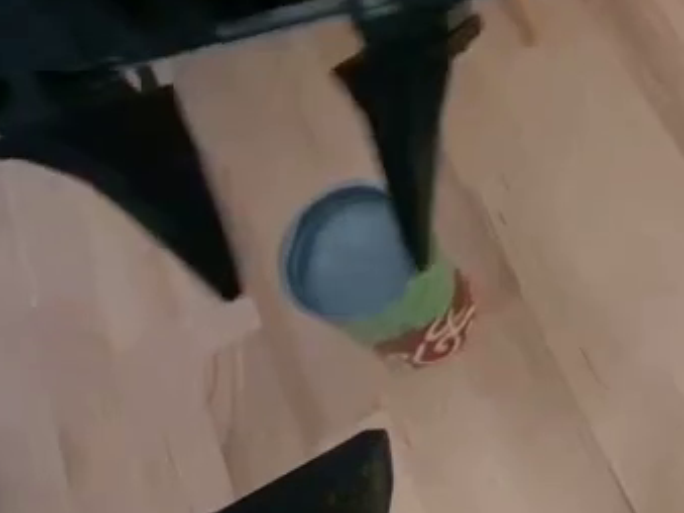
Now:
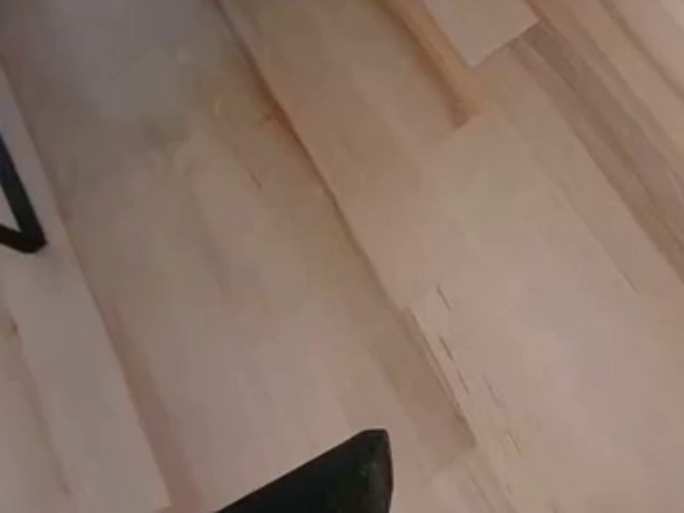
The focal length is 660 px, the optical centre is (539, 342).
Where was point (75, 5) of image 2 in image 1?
out of view
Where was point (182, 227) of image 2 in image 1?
[287, 112]
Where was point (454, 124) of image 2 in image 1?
[525, 44]
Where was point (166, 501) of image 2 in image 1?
[258, 324]
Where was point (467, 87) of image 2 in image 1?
[537, 16]
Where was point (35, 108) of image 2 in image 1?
hidden
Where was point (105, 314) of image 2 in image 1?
[217, 176]
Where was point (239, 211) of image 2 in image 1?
[337, 101]
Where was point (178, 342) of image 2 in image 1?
[278, 202]
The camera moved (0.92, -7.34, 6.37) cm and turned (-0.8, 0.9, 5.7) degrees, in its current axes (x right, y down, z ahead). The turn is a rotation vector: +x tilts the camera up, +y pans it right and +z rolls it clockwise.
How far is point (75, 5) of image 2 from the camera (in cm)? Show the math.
Match in image 1: out of view, so can't triangulate
Estimated depth: about 40.2 cm
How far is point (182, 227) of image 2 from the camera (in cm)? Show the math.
Match in image 1: (287, 112)
Lens distortion: small
With the camera's turn undone = (287, 112) rotated by (0.8, -0.9, -5.7) degrees = (251, 127)
Disparity in y = 127 - 227 = -100 px
Pixels from centre = 127 - 342 = -215 px
Depth = (focal length * move down - pixels from centre * move ahead) / disparity = (660 * (-7.34) - (-215) * 6.37) / (-100) = (-4844.4 - (-1369.55)) / (-100) = -3474.85 / (-100) = 34.7 cm
